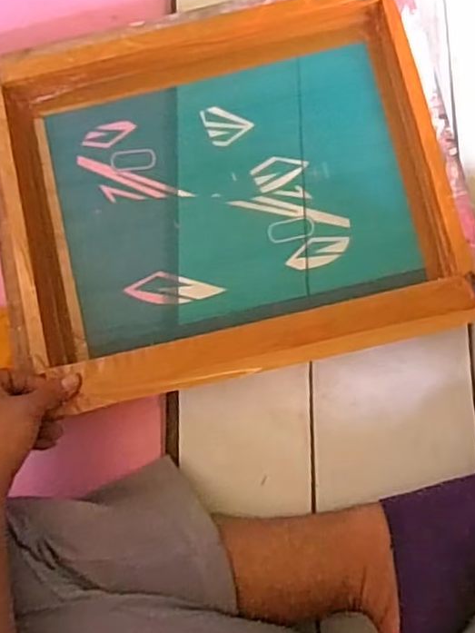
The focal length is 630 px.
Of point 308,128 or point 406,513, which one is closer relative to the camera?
point 406,513

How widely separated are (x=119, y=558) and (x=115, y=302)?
0.25 m

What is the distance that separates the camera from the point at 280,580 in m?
0.54

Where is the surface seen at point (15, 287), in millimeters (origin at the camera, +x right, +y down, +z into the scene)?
(-215, -29, 626)

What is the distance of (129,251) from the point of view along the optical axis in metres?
0.66

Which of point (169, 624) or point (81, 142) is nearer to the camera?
point (169, 624)

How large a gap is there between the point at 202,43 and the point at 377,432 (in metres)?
0.43

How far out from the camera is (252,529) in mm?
561

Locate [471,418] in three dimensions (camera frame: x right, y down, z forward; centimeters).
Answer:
(22.8, 9.9, 61.0)

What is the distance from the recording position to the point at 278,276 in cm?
64.2

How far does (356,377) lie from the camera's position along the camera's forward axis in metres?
0.62

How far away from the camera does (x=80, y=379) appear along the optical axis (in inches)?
23.86

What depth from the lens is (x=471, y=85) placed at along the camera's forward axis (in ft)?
2.07

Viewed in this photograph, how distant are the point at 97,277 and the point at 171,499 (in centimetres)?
23.4

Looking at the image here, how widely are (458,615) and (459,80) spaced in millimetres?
505

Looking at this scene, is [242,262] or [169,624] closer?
[169,624]

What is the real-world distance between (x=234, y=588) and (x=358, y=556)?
0.11m

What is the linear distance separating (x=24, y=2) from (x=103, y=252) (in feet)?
0.95

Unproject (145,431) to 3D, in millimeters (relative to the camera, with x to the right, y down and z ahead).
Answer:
(-89, 112, 634)

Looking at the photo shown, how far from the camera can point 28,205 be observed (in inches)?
25.32

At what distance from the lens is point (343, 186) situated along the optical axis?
640 millimetres
